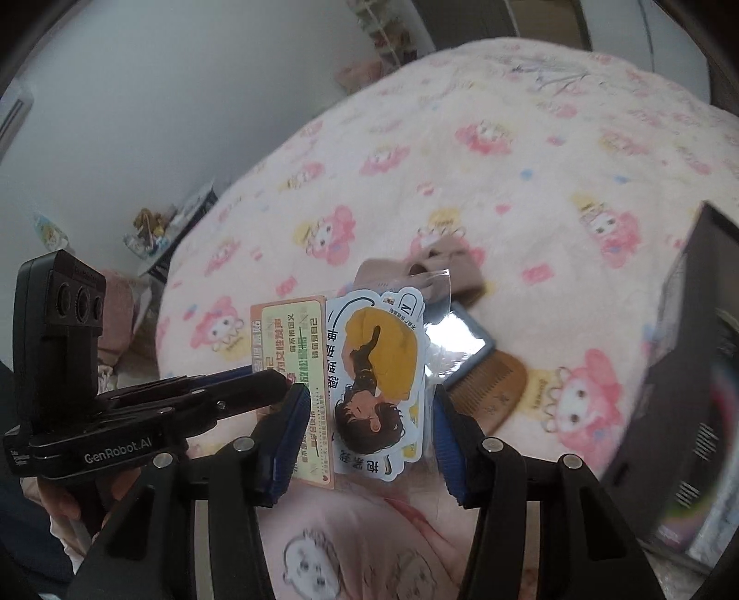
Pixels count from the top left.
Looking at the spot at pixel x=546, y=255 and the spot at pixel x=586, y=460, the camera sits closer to the spot at pixel x=586, y=460.
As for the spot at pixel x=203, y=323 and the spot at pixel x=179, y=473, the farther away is the spot at pixel x=203, y=323.
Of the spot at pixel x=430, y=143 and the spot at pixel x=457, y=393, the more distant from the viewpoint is the spot at pixel x=430, y=143.
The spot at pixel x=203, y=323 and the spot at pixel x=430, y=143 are 41.9 cm apart.
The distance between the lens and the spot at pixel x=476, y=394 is 20.3 cm.
